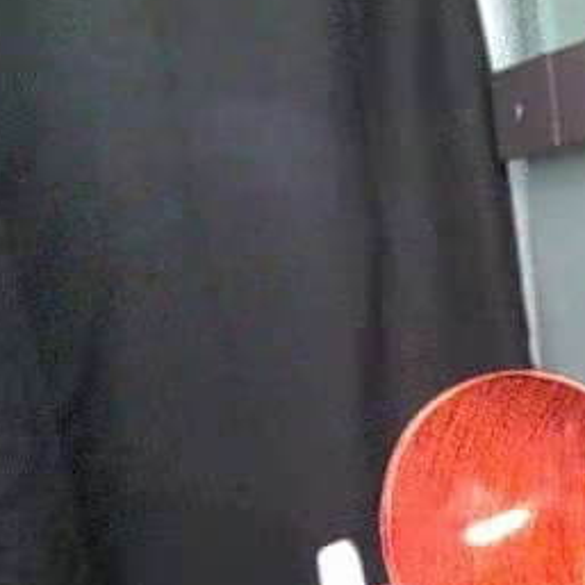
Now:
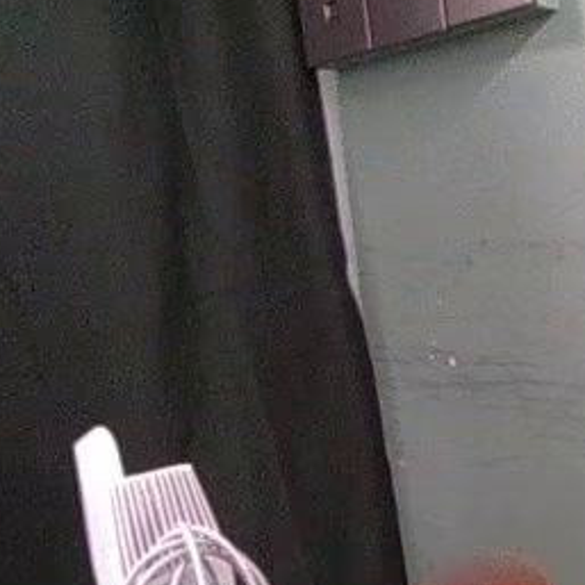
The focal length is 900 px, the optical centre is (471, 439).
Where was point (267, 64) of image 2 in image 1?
[462, 158]
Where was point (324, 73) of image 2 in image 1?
[514, 165]
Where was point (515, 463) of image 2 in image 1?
out of view
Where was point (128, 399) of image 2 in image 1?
[330, 462]
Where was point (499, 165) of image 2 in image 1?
out of view
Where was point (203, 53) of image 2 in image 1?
[406, 150]
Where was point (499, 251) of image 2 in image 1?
out of view
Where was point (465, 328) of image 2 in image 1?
out of view
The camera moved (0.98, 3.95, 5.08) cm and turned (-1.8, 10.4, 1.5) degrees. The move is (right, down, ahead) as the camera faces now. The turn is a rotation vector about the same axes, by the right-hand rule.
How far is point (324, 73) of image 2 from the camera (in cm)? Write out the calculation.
In image 1: (514, 165)
Lens distortion: small
Corrected for the turn = (514, 165) rotated by (1.8, -10.4, -1.5) degrees = (342, 132)
Disparity in y = 132 - 73 = 59 px
Pixels from centre = 132 - 439 = -307 px
Depth = (focal length * move down - pixels from centre * move ahead) / disparity = (900 * 3.95 - (-307) * 5.08) / 59 = (3555 - (-1559.56)) / 59 = 5114.56 / 59 = 86.7 cm
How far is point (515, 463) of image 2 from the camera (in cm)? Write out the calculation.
In image 1: out of view, so can't triangulate
Depth by eye ≈ 87.7 cm
